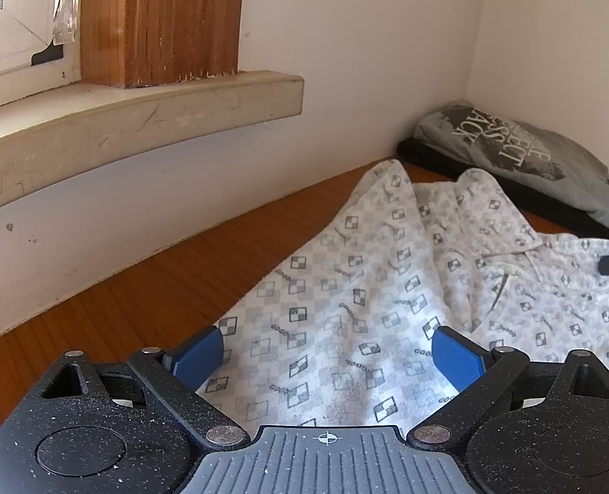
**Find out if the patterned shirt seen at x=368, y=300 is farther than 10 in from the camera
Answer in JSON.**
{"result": false}

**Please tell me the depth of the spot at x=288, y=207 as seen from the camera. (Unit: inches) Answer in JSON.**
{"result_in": 12.0}

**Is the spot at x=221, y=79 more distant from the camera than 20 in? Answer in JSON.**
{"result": false}

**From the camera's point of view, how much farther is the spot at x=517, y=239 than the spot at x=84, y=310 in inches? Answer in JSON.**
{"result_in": 3.7}

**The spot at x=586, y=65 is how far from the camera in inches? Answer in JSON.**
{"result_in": 17.5}

